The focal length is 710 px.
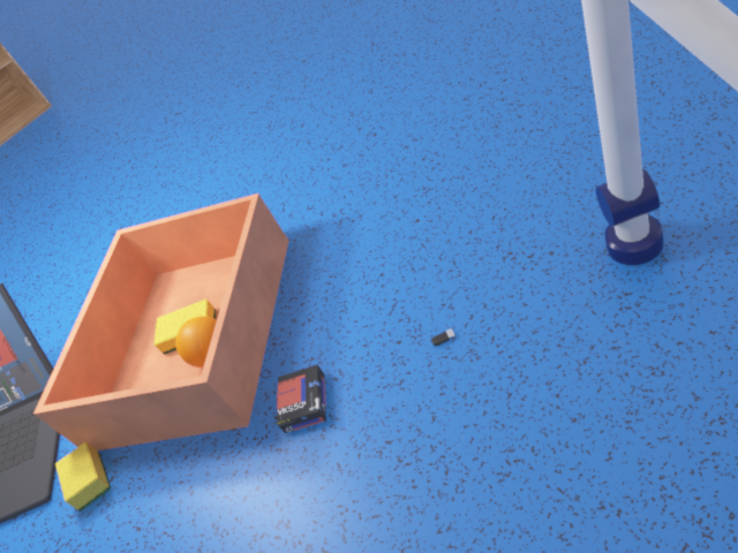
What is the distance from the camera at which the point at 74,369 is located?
116.7 centimetres

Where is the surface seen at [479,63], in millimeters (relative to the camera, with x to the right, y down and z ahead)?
(234, -452, 1510)

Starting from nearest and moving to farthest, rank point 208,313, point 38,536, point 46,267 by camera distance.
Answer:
point 38,536, point 208,313, point 46,267

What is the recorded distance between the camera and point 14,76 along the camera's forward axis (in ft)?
7.540

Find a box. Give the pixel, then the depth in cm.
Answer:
(301, 399), 103.3 cm

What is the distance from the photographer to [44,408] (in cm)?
108.7

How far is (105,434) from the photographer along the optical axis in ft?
3.675

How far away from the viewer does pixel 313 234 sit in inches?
52.29

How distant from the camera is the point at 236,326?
110.0cm

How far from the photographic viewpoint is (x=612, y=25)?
72.4cm

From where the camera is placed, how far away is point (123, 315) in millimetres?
1308

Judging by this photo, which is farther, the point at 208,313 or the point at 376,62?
the point at 376,62

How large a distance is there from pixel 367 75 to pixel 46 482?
1.069m

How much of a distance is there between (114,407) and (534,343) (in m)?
0.613

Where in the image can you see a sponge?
(82, 477)

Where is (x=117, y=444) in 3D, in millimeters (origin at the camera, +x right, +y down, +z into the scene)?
(-396, 264, 1139)

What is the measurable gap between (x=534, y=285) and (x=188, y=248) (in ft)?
2.194

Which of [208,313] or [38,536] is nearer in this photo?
[38,536]

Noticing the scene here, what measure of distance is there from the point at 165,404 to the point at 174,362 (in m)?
0.192
